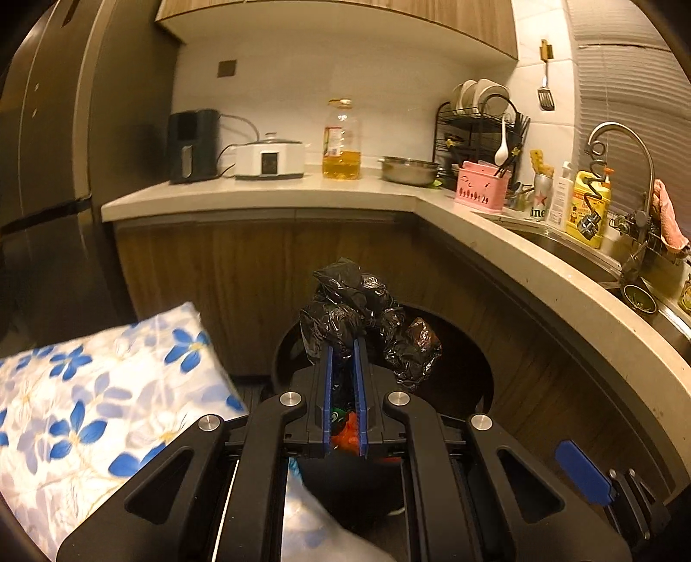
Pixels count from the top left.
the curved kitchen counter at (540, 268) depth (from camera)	302 millimeters
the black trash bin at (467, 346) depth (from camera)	286 millimeters
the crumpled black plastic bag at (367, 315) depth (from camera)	127 millimeters
